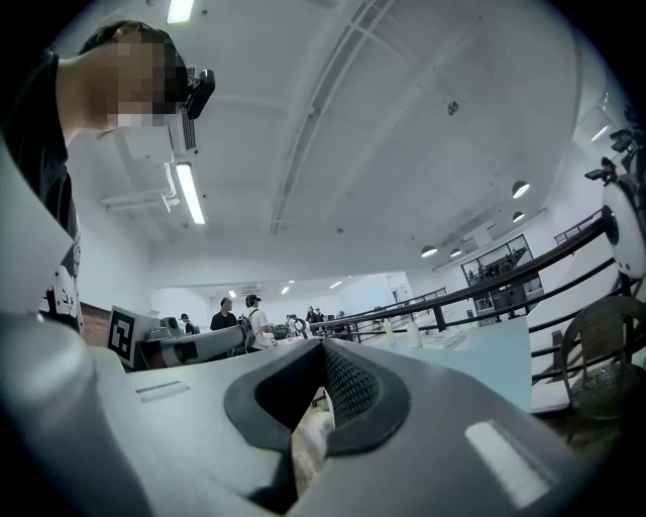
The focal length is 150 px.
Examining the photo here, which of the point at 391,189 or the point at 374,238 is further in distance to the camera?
the point at 374,238

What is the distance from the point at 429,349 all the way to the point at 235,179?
10.657ft

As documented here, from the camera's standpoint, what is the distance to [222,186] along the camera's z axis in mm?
2259

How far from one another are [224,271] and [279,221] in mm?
1698

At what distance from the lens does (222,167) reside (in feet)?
6.391

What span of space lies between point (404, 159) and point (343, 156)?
52.02 inches

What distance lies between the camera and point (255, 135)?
1.689 meters

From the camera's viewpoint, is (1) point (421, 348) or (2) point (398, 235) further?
(2) point (398, 235)

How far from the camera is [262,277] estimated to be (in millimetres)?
3481

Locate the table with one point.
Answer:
(474, 358)

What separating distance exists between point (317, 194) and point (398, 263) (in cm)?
396.8

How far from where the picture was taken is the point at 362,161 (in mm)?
2524

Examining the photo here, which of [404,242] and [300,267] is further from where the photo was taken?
[404,242]

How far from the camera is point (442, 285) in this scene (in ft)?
19.028

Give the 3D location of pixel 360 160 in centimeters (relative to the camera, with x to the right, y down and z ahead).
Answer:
(72.3, -193.3, 251.8)

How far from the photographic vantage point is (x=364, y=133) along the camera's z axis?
2047 millimetres

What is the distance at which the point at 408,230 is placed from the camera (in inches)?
206.09

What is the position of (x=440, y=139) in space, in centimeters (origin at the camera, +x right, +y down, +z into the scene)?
(233.8, -243.7, 208.5)
